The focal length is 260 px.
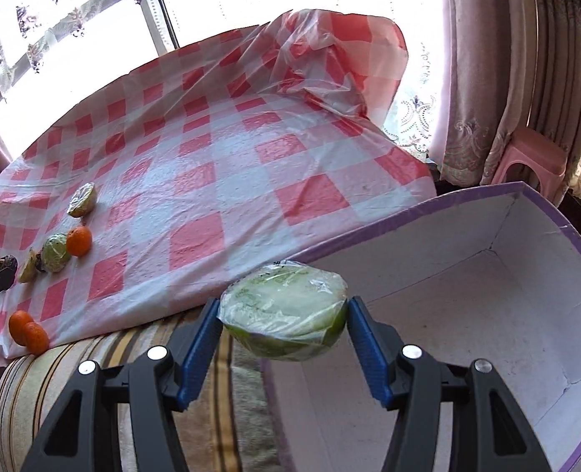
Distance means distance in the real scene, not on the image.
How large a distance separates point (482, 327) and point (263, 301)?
0.259m

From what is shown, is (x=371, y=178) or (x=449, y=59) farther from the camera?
(x=449, y=59)

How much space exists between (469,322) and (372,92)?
34.2cm

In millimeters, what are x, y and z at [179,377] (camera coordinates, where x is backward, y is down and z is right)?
(-68, 45, -35)

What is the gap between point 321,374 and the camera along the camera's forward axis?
0.226m

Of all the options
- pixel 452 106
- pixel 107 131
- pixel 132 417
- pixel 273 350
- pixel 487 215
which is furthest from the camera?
pixel 452 106

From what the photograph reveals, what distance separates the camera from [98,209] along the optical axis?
32.0 centimetres

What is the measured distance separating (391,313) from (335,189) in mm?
145

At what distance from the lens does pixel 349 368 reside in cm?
22.5

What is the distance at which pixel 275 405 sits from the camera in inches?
4.81

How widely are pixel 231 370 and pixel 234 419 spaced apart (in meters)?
0.038

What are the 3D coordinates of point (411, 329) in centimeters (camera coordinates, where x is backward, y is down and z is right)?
(-23.8, 9.8, 12.8)

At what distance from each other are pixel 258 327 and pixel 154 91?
66.8 cm

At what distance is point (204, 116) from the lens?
471 millimetres

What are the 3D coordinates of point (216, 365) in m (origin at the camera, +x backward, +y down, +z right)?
(-0.156, 0.090, -0.051)

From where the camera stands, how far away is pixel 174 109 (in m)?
0.521

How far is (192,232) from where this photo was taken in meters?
0.235

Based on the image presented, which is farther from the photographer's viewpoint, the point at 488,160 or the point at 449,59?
the point at 488,160

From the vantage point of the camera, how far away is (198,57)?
50.8cm

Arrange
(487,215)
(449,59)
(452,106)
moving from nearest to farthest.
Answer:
(487,215) → (449,59) → (452,106)

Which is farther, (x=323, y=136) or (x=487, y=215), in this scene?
(x=323, y=136)

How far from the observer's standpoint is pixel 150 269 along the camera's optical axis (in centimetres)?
21.4

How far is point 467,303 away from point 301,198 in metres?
0.224
